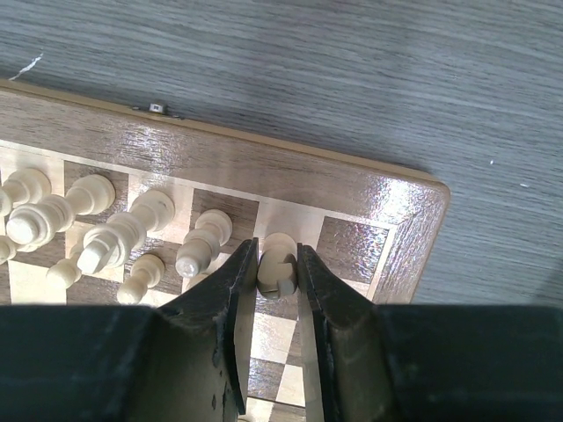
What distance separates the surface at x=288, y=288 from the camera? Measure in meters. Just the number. 0.130
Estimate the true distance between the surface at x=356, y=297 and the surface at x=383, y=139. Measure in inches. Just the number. 4.1
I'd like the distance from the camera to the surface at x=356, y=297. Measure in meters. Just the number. 0.086
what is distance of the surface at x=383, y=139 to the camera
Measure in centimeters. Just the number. 16.8
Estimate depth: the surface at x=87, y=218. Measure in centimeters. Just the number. 16.4
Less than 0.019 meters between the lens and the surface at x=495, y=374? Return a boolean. False
